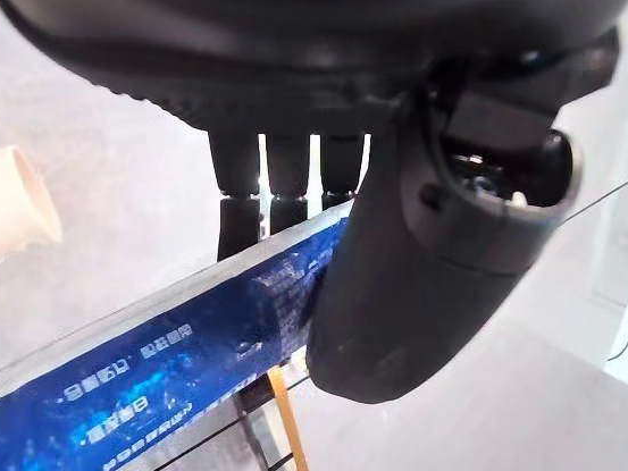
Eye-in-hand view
Prompt: What's the camera depth reading for the surface at <26, 196>?
Response: Approx. 28.8 centimetres.

Prompt: Camera distance of the surface at <362, 362>?
Response: Approx. 7.8 centimetres.

Prompt: For my depth test, please say which of the surface at <50, 228> and the surface at <468, 330> is the farther object.
Response: The surface at <50, 228>.

Prompt: I'd like the distance from the camera to the surface at <484, 310>.
Response: Approx. 6.4 centimetres.

Prompt: Does the camera see the surface at <112, 375> at a greater distance than the surface at <336, 225>? Yes or no?
Response: No.

Prompt: Measure the straight-line distance from the surface at <336, 225> to the surface at <362, 362>.
Response: Approx. 4.4 centimetres.

Prompt: I'm wondering how far the surface at <26, 196> is from the surface at <484, 310>.
Response: Approx. 35.1 centimetres.

